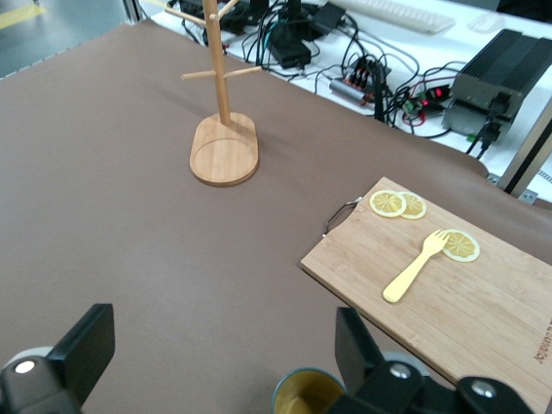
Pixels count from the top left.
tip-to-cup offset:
3.1 inches to the right, 7.8 inches down, 10.0 inches forward
